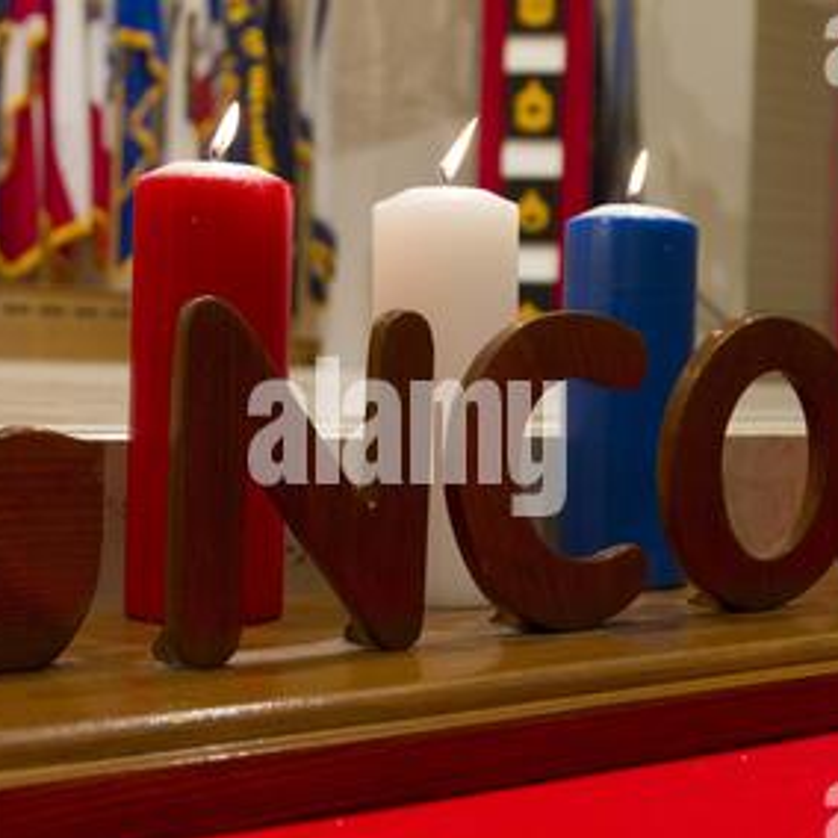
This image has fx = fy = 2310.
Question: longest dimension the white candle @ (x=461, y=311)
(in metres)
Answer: about 0.255 m

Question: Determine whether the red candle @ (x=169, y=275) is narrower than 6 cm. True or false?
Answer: false

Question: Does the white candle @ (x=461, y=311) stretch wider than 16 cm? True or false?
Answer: false

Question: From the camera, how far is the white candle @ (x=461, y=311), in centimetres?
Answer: about 121.7 cm

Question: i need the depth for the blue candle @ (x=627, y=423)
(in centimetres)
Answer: about 128.0 cm

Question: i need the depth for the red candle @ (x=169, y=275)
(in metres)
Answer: about 1.155 m

